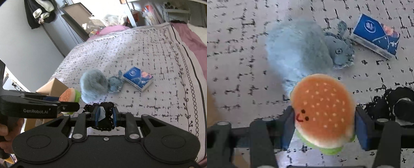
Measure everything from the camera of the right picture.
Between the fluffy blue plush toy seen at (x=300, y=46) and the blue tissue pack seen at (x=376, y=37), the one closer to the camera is the fluffy blue plush toy.
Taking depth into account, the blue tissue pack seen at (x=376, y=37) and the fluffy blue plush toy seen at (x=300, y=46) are 132mm apart.
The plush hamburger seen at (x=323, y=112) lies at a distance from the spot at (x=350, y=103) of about 20mm.
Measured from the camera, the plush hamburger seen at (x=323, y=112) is 139mm away.
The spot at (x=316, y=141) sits 138mm from the camera.
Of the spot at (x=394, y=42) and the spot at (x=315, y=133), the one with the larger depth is the spot at (x=394, y=42).
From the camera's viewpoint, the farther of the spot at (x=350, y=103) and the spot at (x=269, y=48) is the spot at (x=269, y=48).
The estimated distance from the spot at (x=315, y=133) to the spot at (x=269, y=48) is 125mm.
